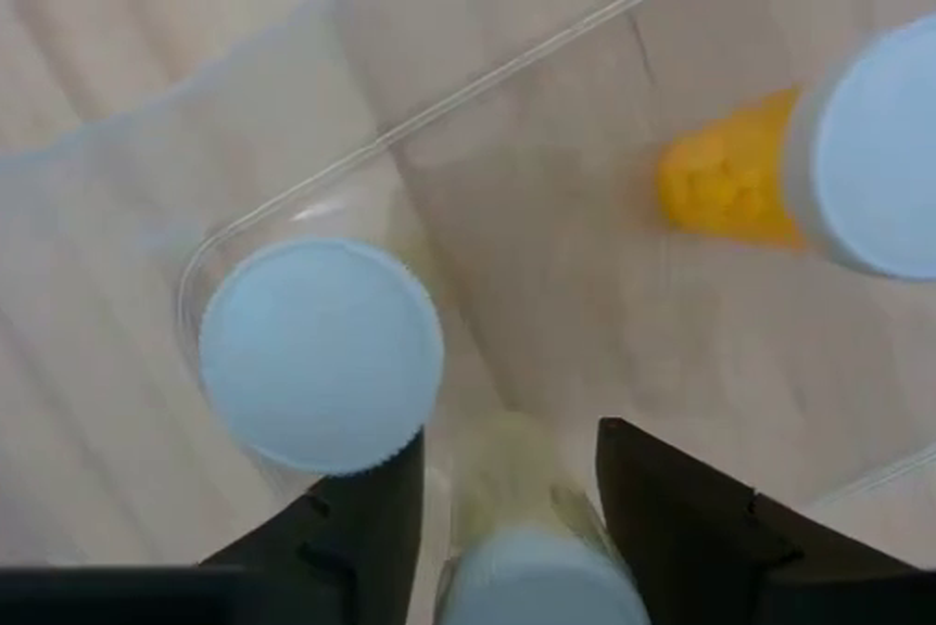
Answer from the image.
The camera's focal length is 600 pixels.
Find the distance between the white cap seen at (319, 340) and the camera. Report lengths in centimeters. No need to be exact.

6

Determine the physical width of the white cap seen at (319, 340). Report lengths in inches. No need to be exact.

1

